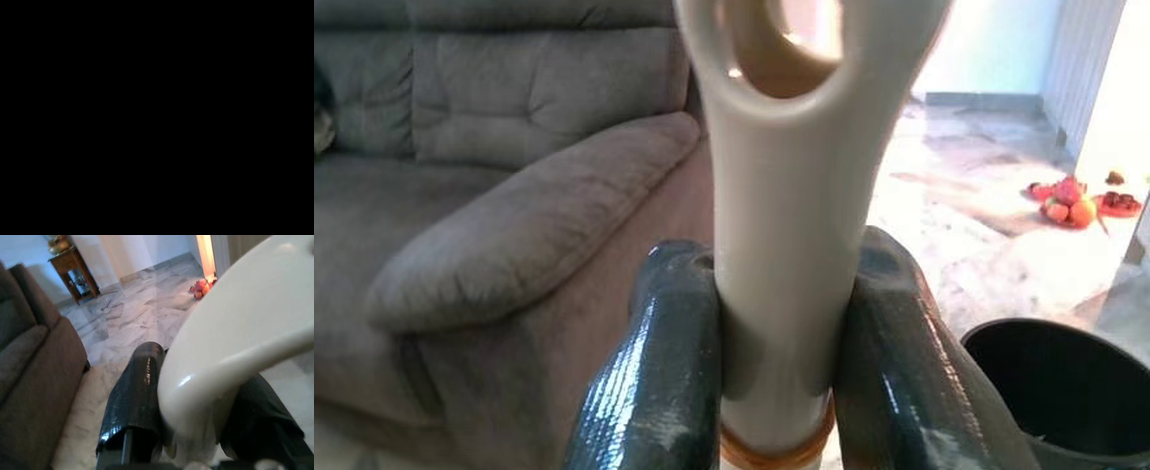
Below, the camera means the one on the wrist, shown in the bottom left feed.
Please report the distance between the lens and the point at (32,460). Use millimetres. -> 840 mm.
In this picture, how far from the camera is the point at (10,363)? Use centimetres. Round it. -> 85 cm.
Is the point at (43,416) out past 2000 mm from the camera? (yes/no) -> No.
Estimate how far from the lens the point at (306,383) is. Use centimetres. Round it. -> 88 cm.
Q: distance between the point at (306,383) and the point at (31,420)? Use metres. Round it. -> 1.21 m.
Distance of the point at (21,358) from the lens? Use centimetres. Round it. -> 89 cm.
